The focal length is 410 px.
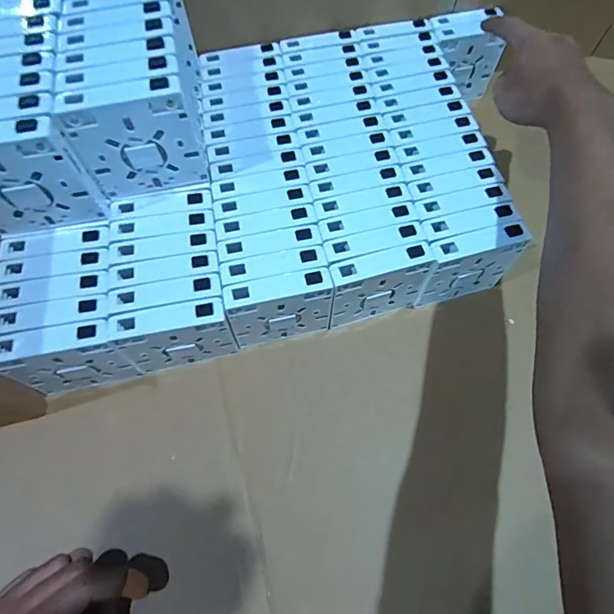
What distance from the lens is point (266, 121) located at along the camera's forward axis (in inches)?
15.44

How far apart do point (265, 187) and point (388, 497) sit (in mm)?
280

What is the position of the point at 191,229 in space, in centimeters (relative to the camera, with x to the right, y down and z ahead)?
(-9.6, -6.4, 33.9)

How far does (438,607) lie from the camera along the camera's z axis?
29.0 centimetres

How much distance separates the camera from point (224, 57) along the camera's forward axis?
16.91 inches

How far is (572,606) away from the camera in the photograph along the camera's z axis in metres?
0.16

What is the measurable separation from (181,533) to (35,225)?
10.79 inches

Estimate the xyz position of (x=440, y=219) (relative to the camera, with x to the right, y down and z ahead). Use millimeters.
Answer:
(113, -75, 348)

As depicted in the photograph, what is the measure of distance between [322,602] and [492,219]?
0.33 m

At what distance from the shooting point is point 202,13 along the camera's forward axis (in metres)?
0.40

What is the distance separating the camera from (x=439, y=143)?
0.38 m

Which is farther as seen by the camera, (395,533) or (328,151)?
(328,151)

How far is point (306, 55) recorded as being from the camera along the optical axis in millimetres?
433

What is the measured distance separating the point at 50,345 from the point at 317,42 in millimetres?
396

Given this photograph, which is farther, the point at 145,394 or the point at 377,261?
the point at 145,394

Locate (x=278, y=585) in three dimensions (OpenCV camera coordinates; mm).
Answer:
(-21, 210, 309)

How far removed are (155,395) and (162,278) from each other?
0.374ft

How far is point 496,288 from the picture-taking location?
0.41 metres

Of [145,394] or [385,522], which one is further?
[145,394]

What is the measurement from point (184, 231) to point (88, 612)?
28.2 cm

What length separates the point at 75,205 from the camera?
0.32m
